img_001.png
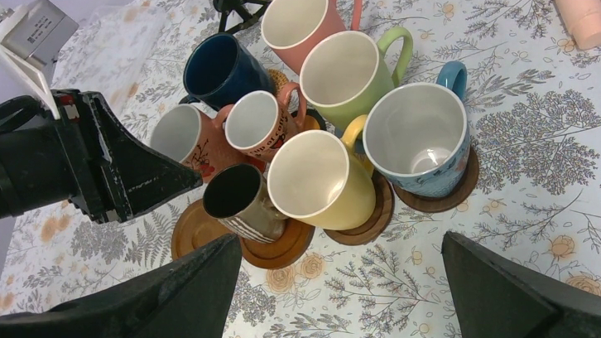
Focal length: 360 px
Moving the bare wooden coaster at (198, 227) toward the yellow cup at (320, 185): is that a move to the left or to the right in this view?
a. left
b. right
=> b
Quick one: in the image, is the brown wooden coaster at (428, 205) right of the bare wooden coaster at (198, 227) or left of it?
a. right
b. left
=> a
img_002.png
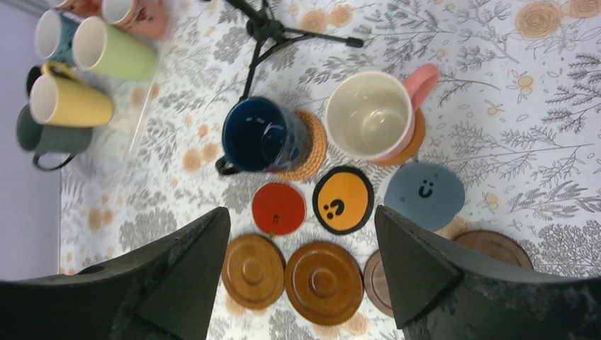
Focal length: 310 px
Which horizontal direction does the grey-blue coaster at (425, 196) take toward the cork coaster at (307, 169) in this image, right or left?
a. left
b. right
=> a
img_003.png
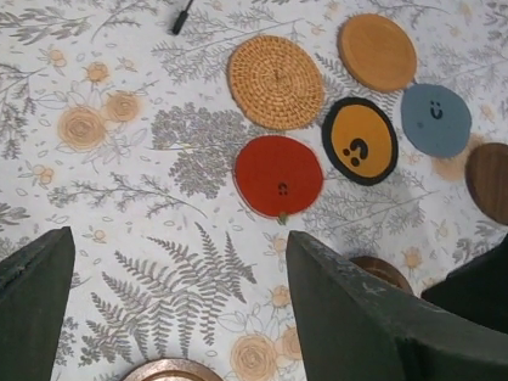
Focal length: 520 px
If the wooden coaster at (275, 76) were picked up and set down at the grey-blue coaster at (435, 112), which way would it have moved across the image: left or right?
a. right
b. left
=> a
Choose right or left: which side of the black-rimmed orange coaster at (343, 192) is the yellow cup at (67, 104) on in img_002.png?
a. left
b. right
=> a
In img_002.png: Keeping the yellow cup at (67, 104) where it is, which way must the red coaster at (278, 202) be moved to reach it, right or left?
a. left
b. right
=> a
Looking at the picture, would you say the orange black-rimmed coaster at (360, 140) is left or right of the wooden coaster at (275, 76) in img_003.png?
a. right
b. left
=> a
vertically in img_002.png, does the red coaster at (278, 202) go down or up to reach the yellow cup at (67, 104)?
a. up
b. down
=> a
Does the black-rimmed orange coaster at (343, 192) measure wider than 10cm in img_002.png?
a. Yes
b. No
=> b
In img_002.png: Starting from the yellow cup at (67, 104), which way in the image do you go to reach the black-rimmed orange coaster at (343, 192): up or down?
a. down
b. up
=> a
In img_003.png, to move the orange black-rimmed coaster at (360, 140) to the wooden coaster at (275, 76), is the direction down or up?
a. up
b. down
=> a
